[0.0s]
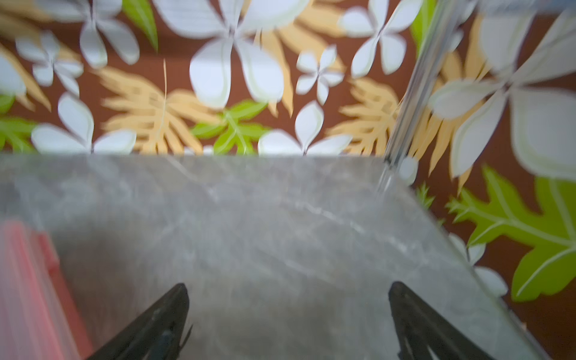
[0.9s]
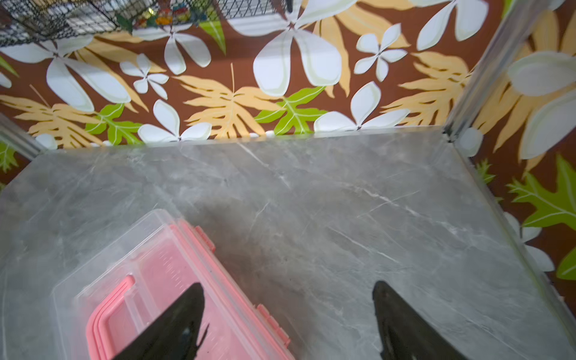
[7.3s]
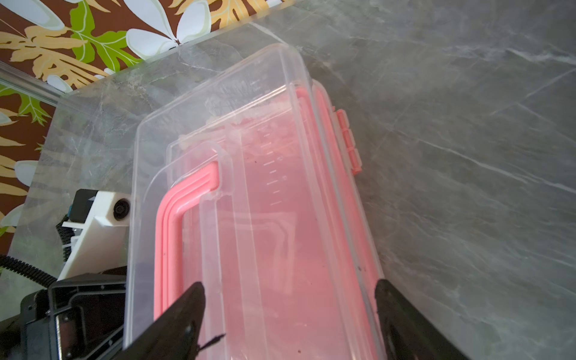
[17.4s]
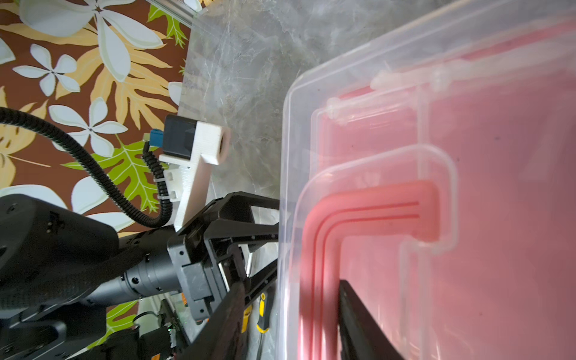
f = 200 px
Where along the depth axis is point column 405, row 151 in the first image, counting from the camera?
49.0 centimetres
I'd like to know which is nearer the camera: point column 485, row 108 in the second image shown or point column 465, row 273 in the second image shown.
Point column 465, row 273 in the second image shown
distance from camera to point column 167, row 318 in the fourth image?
50.8 centimetres
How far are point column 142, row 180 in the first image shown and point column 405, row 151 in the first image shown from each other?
56.9 centimetres
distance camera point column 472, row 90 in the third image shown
19.0 centimetres
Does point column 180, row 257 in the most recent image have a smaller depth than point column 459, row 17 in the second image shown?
Yes
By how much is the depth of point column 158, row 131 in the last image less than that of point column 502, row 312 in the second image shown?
9.6 centimetres
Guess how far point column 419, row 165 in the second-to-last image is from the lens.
19.3 centimetres
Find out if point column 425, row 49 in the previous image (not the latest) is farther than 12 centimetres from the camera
Yes
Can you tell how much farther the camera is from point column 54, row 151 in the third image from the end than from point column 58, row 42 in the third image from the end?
19.5 centimetres
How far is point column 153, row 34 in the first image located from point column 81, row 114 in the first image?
23.7 centimetres
